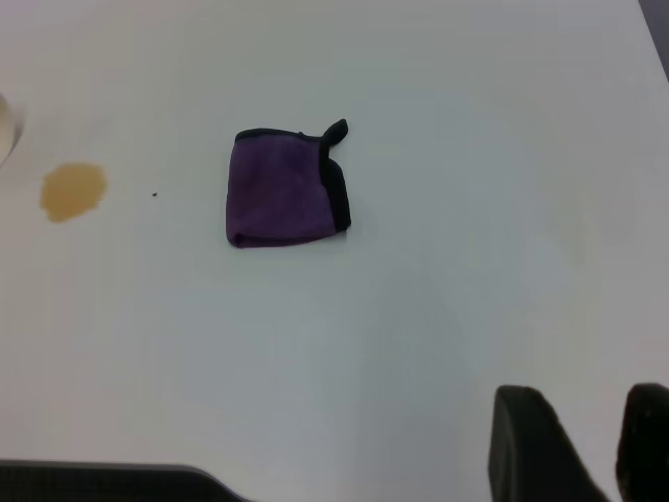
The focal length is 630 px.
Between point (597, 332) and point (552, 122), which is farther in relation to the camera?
point (552, 122)

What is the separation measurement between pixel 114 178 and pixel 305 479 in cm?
33.2

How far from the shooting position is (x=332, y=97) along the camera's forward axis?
0.67 meters

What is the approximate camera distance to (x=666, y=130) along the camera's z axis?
644 millimetres

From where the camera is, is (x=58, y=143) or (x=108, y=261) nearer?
(x=108, y=261)

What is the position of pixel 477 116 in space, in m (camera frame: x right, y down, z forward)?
(0.152, -0.143, 0.652)

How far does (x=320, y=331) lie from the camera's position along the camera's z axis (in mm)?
520

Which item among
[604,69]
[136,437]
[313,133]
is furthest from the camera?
[604,69]

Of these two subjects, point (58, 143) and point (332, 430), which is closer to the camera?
point (332, 430)

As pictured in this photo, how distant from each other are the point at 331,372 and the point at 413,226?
16.0 cm

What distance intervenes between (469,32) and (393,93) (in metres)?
0.13

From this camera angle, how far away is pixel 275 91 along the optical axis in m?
0.67

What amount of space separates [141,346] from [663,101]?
1.869 ft

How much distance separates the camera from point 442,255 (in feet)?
1.84

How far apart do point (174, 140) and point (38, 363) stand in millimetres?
247

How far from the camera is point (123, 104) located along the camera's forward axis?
2.150 ft

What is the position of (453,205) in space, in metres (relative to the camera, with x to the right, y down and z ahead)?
(0.115, -0.047, 0.590)

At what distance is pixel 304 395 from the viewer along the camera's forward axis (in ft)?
1.61

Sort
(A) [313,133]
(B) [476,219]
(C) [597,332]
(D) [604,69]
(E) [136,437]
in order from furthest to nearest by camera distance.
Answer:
(D) [604,69] → (A) [313,133] → (B) [476,219] → (C) [597,332] → (E) [136,437]

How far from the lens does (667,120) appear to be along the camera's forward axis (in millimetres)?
652

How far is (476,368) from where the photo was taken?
503mm

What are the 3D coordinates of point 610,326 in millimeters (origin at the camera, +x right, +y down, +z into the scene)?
(231, 58, 525)

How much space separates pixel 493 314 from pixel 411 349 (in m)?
0.08
